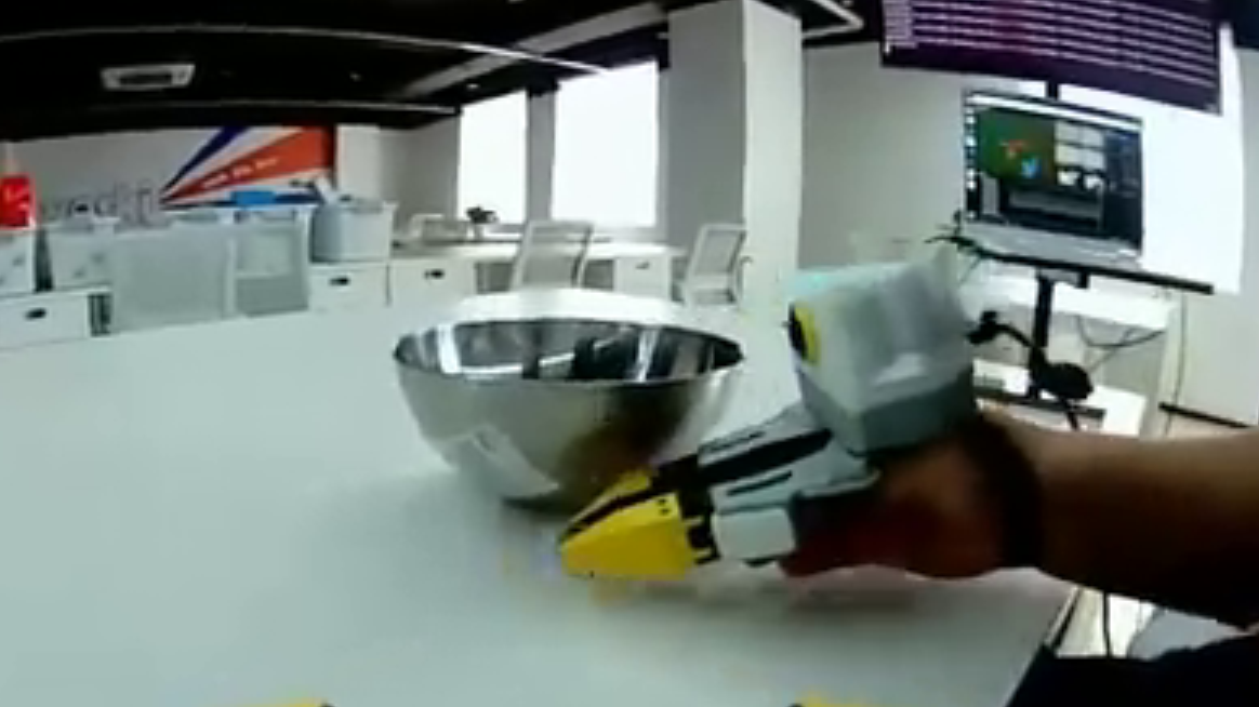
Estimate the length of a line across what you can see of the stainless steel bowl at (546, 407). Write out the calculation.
Real size: about 15.5 cm
Edges: (413, 413), (718, 413)
Size in pixels = 718 - 413 = 305 px
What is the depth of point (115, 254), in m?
1.245
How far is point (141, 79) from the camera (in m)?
5.235
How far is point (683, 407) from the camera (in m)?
0.325
